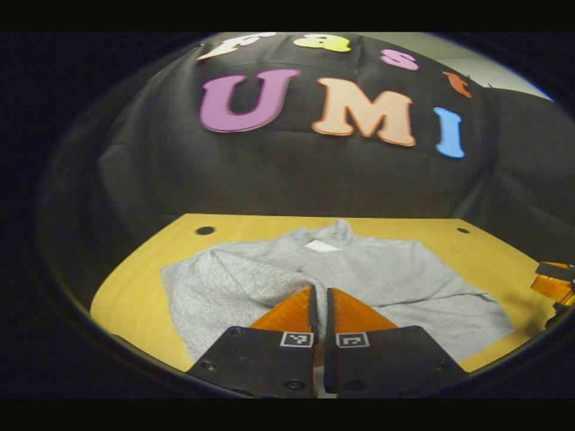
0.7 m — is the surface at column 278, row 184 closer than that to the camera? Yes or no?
yes
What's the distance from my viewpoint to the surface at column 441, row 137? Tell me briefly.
Close to 0.446 m.
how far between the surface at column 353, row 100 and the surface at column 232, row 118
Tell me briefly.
Just about 0.355 m.
